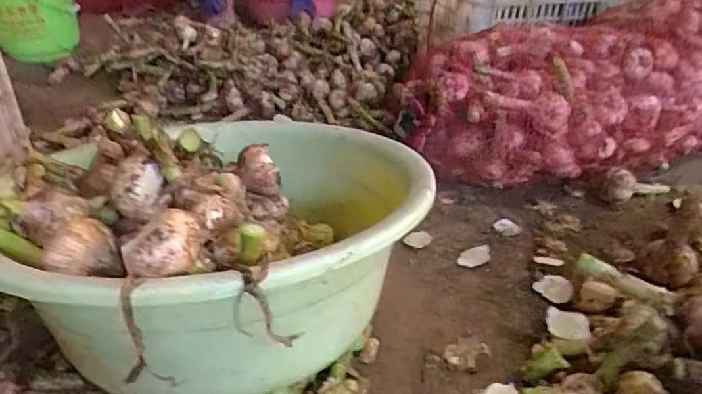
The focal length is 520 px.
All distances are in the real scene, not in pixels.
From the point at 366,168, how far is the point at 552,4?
0.677 metres

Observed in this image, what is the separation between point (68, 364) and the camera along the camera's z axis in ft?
1.664

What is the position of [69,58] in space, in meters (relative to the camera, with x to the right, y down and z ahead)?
(-0.909, -0.449, 1.667)

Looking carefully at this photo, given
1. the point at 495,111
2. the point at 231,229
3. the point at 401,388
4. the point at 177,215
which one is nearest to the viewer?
the point at 177,215

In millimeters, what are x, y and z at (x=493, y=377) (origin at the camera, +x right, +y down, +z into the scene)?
(153, 193, 553)

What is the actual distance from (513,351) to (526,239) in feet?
0.747

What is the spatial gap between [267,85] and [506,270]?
30.85 inches

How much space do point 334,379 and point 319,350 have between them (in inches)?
2.58

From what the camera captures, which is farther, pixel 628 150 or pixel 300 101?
pixel 300 101

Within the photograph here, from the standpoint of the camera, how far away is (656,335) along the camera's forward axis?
17.91 inches

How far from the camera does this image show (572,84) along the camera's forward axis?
78.9 cm

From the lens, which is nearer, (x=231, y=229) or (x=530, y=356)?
(x=231, y=229)

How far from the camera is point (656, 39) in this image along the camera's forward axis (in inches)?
34.76

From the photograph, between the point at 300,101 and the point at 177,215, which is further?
the point at 300,101

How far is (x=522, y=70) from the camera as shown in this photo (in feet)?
2.659

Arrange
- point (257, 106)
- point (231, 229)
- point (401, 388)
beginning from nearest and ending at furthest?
point (231, 229) → point (401, 388) → point (257, 106)

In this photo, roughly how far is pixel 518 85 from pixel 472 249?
0.265 m

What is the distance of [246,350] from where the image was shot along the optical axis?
413mm

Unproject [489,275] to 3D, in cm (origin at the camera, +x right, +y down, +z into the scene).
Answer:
(18.9, 10.7, 70.4)

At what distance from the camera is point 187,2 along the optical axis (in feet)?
7.422

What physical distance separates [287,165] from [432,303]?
0.279 meters

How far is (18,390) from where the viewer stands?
501mm

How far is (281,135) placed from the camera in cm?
73.0
